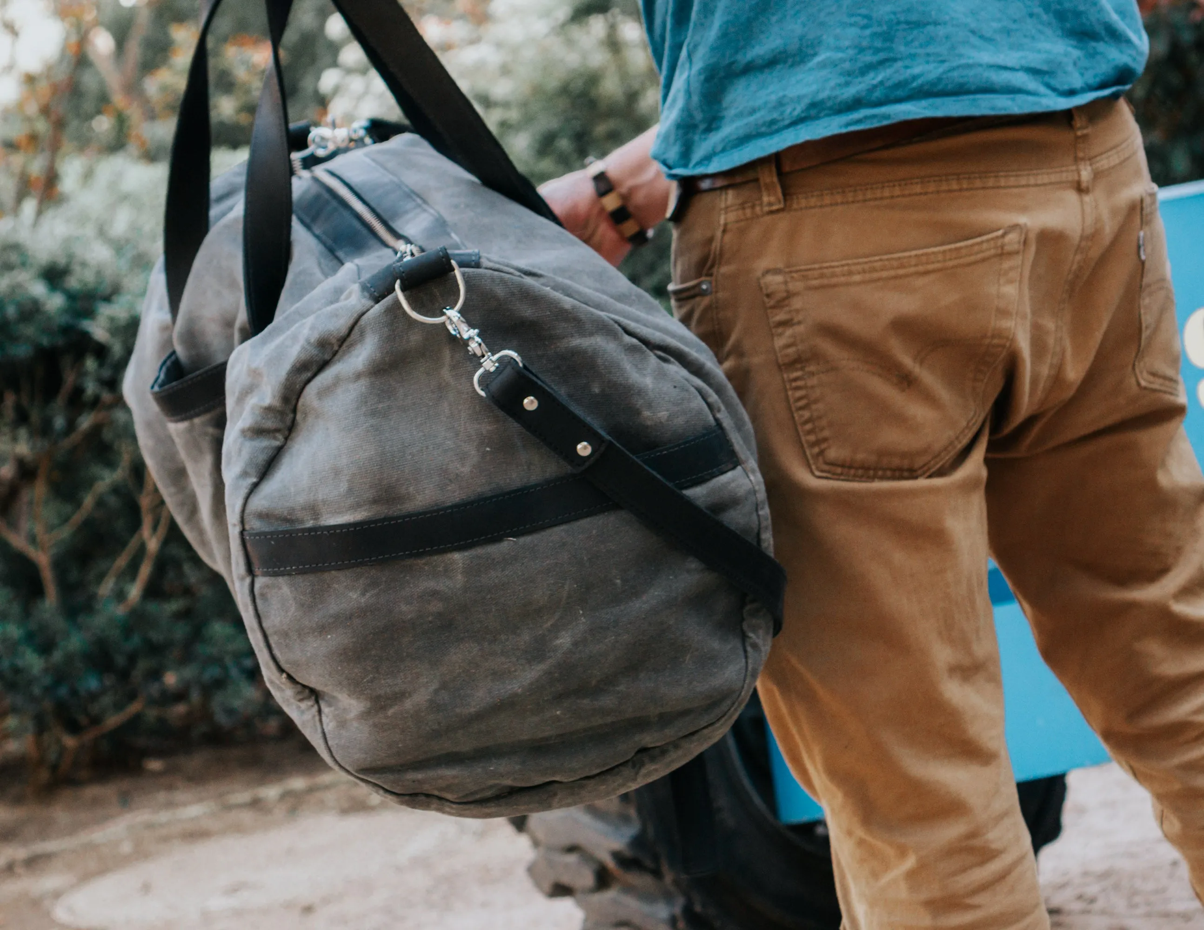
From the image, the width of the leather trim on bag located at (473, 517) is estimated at 2.8 cm.
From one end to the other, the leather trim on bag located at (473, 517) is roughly 30.8 cm.
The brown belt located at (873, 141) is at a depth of 125.8 cm.
